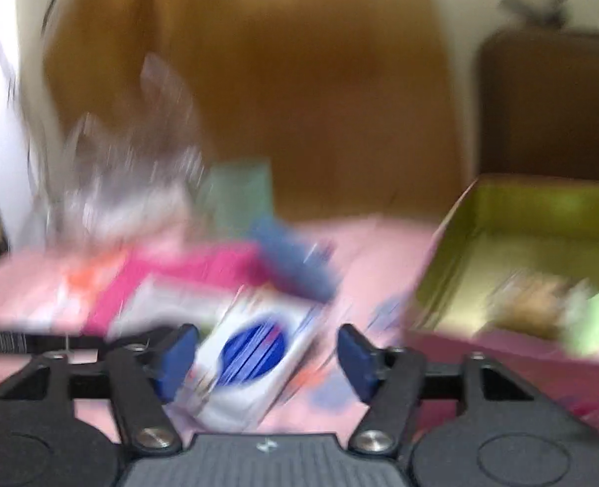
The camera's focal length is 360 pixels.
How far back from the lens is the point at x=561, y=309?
The depth is 20.7 centimetres.
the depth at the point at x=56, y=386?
It's 6.3 centimetres away.
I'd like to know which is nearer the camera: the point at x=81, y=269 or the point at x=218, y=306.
The point at x=218, y=306 is nearer.
